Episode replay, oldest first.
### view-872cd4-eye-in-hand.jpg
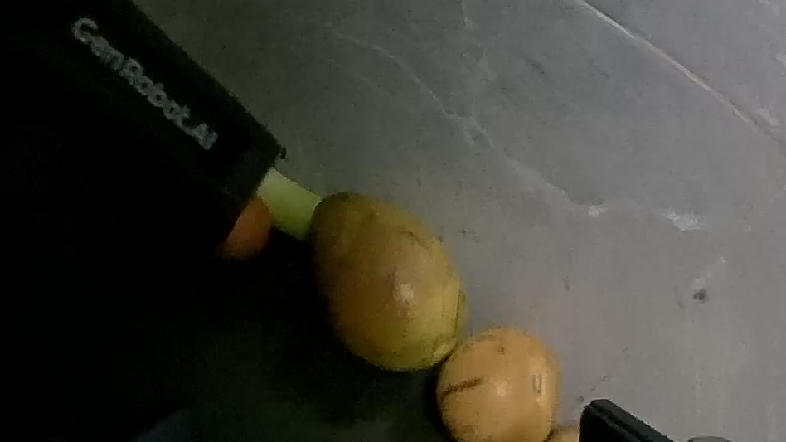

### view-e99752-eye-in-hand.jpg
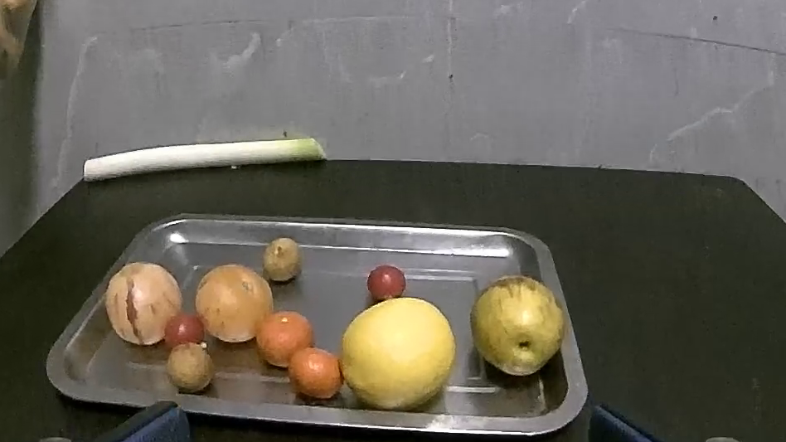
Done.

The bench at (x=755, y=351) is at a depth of 13in.
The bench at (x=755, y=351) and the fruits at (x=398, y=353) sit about 9in from each other.
